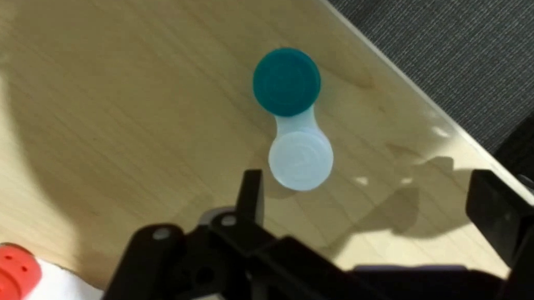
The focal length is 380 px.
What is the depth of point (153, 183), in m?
0.201
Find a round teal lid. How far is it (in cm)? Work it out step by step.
Pixel: (286, 74)
Opposite edges: (286, 48), (286, 116)
Size in pixels = 116 - 48 = 68 px
Real size ~ 2.9 cm
Depth = focal length * real size / size in pixels = 380 * 2.9 / 68 = 16.2 cm
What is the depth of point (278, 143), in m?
0.171
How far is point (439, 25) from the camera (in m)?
0.862
